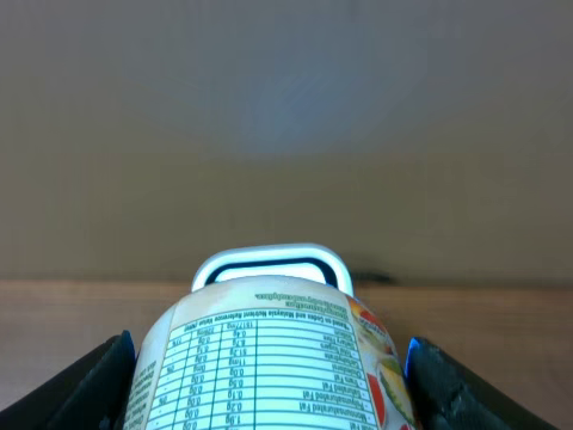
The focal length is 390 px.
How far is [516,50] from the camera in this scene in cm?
18.7

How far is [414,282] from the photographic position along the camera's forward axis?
0.309 meters

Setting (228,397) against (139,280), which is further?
(139,280)

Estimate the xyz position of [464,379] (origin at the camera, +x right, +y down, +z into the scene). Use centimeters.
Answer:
(3.2, 3.0, 7.2)

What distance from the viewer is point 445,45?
0.616ft

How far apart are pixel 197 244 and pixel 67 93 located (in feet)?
0.446

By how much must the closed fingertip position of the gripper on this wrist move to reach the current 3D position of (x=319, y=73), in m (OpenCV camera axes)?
(0.021, -0.108, 0.107)

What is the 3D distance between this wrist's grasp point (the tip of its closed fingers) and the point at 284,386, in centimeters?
3.2

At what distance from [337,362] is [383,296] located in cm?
24.5

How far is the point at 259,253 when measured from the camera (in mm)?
224

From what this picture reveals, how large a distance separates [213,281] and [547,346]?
0.739 ft

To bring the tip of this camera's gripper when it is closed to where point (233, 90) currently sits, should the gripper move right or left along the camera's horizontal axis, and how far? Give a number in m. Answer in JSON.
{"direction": "left", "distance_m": 0.025}

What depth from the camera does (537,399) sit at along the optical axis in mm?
238

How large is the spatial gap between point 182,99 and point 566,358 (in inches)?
11.42

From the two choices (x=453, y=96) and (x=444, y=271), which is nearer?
(x=453, y=96)

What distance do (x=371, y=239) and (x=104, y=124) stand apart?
0.637 feet

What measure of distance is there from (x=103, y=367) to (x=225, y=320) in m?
0.027

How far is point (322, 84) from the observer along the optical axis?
0.206 meters

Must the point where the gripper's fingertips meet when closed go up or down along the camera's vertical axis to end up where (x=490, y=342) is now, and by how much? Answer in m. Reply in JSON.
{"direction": "down", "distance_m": 0.052}

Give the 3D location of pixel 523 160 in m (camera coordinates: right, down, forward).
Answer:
(0.137, -0.031, 0.228)

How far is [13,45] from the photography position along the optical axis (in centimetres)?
20.3

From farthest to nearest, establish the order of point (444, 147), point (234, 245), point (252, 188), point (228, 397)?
point (234, 245)
point (252, 188)
point (444, 147)
point (228, 397)

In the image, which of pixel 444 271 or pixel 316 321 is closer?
pixel 316 321

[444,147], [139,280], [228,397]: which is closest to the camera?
[228,397]

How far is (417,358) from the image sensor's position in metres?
0.089

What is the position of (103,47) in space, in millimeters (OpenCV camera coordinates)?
(-97, -89, 200)

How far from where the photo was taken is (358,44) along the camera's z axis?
0.191 m
